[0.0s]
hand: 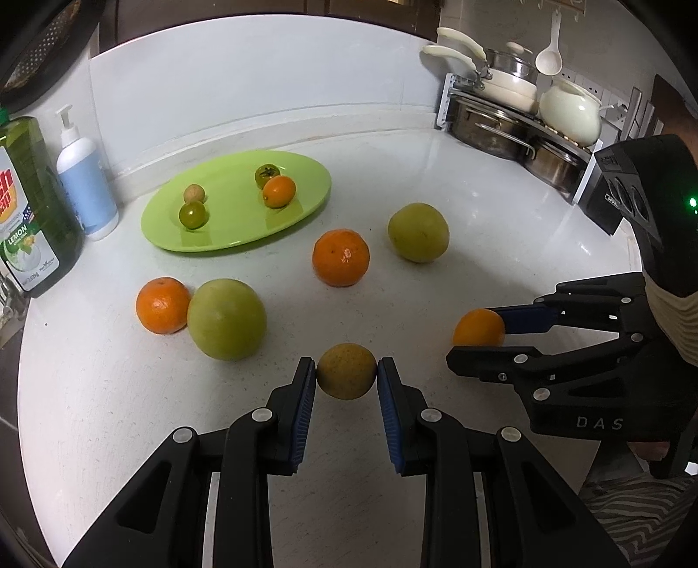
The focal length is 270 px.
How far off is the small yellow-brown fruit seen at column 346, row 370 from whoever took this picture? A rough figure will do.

0.11m from the camera.

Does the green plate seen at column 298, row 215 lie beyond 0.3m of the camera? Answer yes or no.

no

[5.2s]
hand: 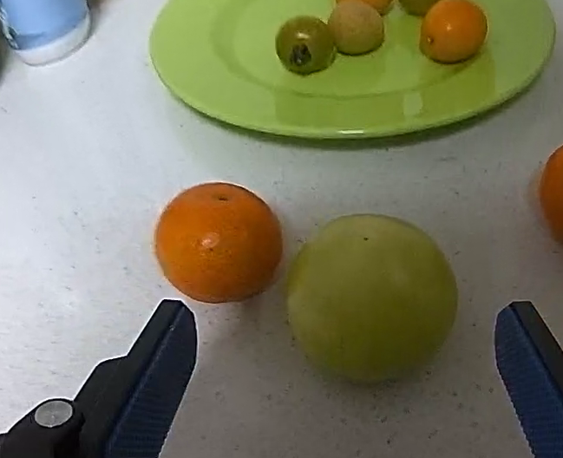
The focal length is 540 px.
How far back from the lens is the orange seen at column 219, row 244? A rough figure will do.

Estimated at 0.16m.

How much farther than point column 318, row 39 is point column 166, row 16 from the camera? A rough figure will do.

0.05m, approximately.

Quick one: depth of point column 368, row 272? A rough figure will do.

Looks like 0.14m.

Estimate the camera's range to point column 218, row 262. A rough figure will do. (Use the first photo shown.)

The camera is 0.21m from point column 218, row 262.

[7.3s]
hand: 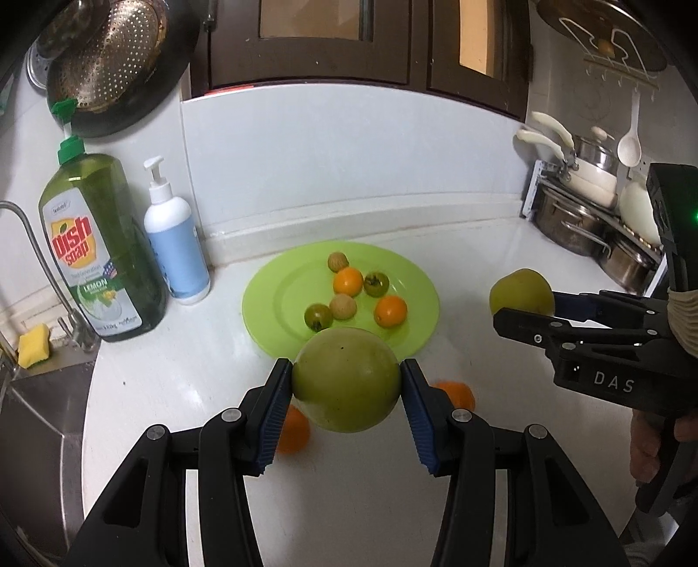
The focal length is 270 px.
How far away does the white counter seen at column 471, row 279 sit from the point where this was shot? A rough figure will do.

Approximately 0.36m.

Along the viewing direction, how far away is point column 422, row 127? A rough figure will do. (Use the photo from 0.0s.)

Approximately 0.56m.

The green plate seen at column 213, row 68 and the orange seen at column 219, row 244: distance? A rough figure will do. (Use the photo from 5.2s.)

Close to 0.12m.

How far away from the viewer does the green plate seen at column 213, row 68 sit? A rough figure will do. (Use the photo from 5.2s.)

Looks like 0.25m.

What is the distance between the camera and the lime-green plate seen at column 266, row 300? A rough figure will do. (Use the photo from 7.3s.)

Around 0.29m.

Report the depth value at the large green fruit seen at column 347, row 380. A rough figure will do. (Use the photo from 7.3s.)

I'd say 0.10m.

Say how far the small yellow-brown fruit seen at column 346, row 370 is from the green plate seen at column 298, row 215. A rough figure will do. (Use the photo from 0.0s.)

Approximately 0.16m.

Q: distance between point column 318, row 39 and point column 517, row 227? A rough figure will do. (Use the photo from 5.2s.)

I get 0.13m.

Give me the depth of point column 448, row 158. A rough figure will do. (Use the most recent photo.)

Approximately 0.42m.

